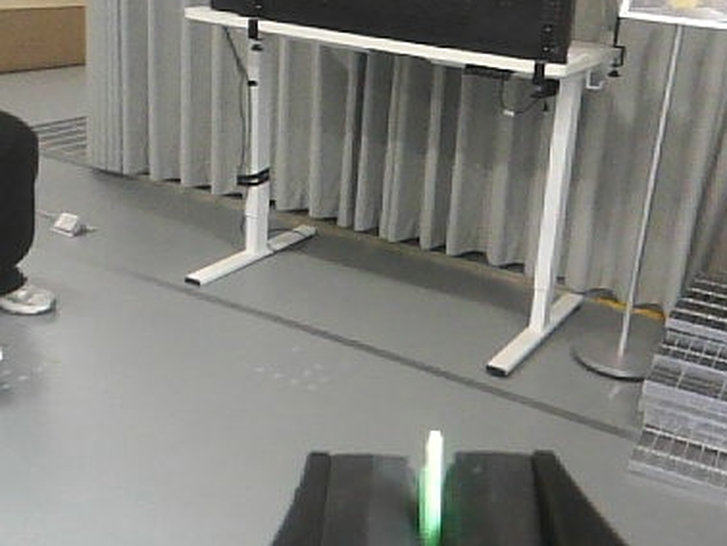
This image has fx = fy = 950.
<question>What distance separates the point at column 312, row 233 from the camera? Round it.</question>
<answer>3.47 metres</answer>
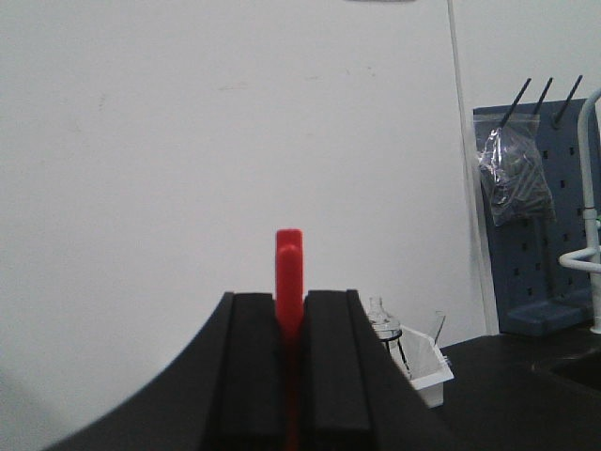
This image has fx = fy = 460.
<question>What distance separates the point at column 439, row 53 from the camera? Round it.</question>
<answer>1.10 metres</answer>
